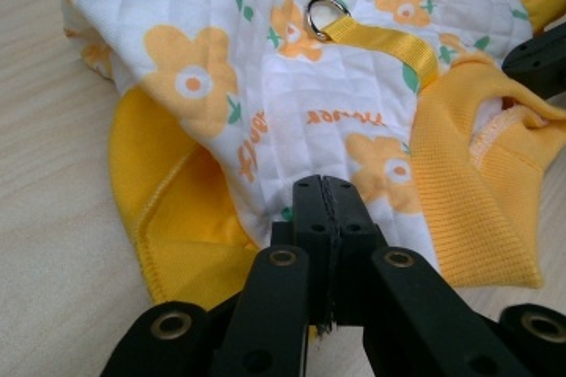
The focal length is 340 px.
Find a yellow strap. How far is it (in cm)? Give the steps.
Location: (346, 32)
Edge pixels: (338, 20), (436, 70)
Size in the image = √((436 − 338)² + (70 − 20)²) = 110 px
Physical size ≈ 4.3 cm
Distance = focal length × physical size / size in the image = 340 × 4.3 / 110 = 13.3 cm
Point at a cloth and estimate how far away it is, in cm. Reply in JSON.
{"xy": [258, 107], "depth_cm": 10.1}
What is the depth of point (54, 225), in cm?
10.2
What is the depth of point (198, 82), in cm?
8.3
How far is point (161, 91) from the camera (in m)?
0.079
